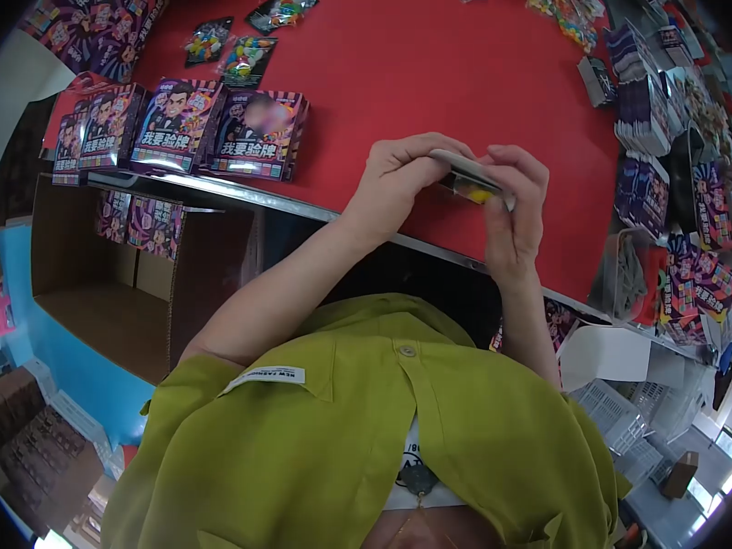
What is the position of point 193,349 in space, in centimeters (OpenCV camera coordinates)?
(-17.7, 7.7, 24.3)

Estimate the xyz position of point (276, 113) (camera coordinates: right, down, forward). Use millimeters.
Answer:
(-90, -163, 241)

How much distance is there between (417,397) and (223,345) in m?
0.18

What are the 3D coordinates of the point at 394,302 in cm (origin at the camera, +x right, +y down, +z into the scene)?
(3.4, 3.3, 33.3)

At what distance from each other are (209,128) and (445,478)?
35.3cm

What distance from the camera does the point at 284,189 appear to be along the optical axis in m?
0.30

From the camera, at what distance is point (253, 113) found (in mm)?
240

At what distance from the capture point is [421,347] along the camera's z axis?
22.1 cm

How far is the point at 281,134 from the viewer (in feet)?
0.81

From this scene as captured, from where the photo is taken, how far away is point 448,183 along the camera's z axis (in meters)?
0.22

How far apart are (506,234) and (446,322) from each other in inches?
6.68

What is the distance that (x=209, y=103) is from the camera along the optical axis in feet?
0.66

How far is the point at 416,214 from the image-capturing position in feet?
1.19

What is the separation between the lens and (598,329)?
0.68 meters

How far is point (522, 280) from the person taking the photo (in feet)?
0.75
